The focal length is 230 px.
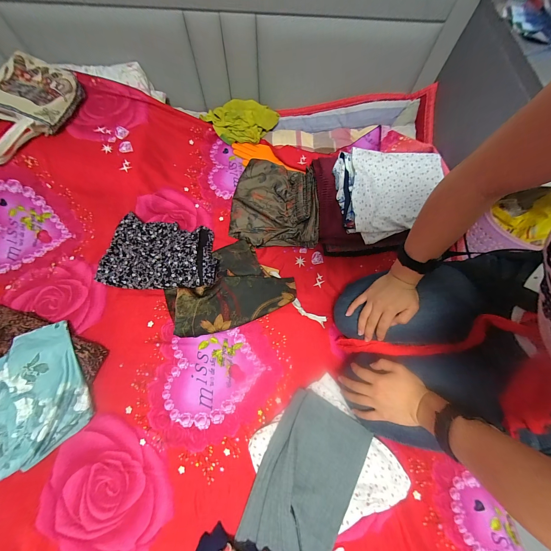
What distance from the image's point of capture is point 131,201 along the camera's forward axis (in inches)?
25.04

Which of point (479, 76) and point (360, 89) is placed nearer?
point (479, 76)

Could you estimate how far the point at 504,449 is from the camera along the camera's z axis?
0.790 feet

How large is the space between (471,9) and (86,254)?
1200 millimetres

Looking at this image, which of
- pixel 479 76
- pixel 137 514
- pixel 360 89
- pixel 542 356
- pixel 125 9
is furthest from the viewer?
pixel 360 89

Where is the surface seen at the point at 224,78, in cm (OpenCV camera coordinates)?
(-16.6, -64.1, 75.8)

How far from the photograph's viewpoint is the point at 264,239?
624 millimetres

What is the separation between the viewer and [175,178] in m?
0.69

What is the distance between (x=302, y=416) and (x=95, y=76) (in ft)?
3.41

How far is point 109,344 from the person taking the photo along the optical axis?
53.3 cm

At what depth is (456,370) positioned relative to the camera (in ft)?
1.32

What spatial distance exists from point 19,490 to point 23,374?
0.21 m

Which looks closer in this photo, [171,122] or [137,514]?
[137,514]

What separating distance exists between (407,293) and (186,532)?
0.59 metres

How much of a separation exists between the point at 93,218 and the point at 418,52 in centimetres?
106.1

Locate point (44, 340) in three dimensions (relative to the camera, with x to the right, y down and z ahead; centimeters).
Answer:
(-50.0, 14.1, 50.4)

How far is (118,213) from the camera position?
0.64 meters

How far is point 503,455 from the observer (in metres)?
0.23

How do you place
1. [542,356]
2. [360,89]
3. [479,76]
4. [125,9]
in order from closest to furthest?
[542,356] < [125,9] < [479,76] < [360,89]

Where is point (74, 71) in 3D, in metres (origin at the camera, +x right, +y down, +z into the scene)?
(-0.549, -0.557, 0.637)

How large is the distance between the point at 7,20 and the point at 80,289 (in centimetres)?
70.8

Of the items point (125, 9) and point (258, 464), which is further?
point (125, 9)

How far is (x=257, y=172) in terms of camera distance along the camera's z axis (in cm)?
69.9
